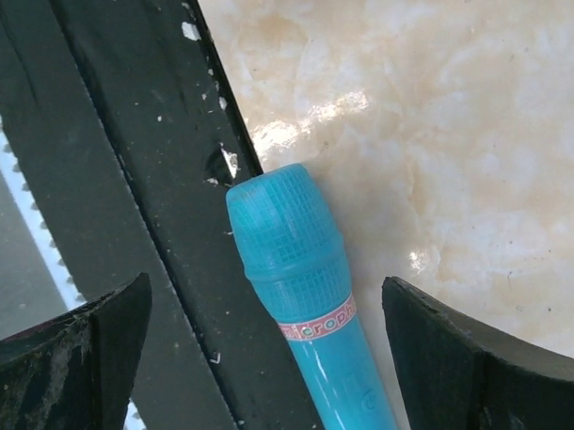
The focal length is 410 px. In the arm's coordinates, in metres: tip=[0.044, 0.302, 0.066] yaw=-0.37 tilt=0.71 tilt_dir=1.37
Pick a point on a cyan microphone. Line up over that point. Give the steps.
Cyan microphone: at (306, 282)
Going straight down, the gripper lands at: (272, 273)
Gap right in the picture: about 0.014 m
Gap up in the picture: about -0.003 m
Picture right, in the arm's axes = (cos(yaw), sin(yaw)) = (cos(-0.37), sin(-0.37)) = (0.932, -0.362)
Picture up, in the arm's axes = (-sin(yaw), cos(yaw)) = (0.362, 0.932)
Move = gap right * picture right + gap up * picture up = 0.014 * (0.932, -0.362) + (-0.003) * (0.362, 0.932) = (0.012, -0.008) m
New position = tip + move = (0.044, 0.302) + (0.012, -0.008) = (0.056, 0.294) m
Length of the move = sqrt(0.012^2 + (-0.008)^2) = 0.014 m
Lined up to begin with (within 0.02 m)? 0.014 < 0.02, so yes
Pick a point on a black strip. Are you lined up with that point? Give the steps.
Black strip: at (132, 141)
Going straight down, the gripper lands at: (272, 273)
Gap right in the picture: about -0.076 m
Gap up in the picture: about 0.054 m
Picture right, in the arm's axes = (cos(yaw), sin(yaw)) = (cos(-0.37), sin(-0.37)) = (0.932, -0.362)
Picture up, in the arm's axes = (-sin(yaw), cos(yaw)) = (0.362, 0.932)
Move = gap right * picture right + gap up * picture up = -0.076 * (0.932, -0.362) + 0.054 * (0.362, 0.932) = (-0.051, 0.078) m
New position = tip + move = (0.044, 0.302) + (-0.051, 0.078) = (-0.007, 0.380) m
Length of the move = sqrt((-0.051)^2 + 0.078^2) = 0.093 m
Lined up (within 0.02 m)? 0.093 >= 0.02, so no
